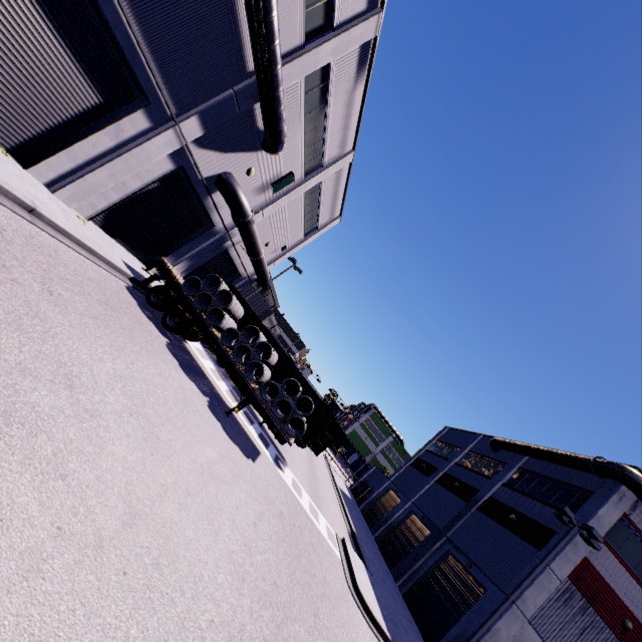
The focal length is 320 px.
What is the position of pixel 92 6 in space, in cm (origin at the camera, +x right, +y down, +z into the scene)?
(-591, -814, 831)

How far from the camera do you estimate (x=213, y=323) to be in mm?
14695

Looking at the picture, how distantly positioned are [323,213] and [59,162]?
18783mm

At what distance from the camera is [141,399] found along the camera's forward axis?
7.36m

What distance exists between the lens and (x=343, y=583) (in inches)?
476

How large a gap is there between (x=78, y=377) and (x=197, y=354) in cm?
1038

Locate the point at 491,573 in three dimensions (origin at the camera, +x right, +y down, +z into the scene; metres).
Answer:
(9.82, 14.58, 18.55)

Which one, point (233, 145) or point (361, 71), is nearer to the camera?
point (233, 145)

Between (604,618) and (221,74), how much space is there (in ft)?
98.9

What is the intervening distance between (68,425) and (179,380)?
19.9ft

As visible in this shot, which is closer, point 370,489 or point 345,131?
point 345,131

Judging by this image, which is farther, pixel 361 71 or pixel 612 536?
pixel 612 536

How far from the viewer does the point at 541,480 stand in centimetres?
2233

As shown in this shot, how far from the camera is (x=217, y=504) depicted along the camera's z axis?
285 inches

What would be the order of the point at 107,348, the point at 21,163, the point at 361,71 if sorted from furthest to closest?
the point at 361,71
the point at 21,163
the point at 107,348

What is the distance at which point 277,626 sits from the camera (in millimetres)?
6113

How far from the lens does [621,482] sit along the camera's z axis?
55.9 feet

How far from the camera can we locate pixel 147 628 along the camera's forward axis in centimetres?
369

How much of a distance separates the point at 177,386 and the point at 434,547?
23556 mm

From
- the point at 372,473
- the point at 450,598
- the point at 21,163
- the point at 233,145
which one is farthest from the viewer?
the point at 372,473

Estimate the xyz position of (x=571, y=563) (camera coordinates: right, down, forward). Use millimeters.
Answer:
(12840, 12429, 16469)

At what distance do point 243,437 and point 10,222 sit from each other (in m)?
9.96

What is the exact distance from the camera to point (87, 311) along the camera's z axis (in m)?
7.93
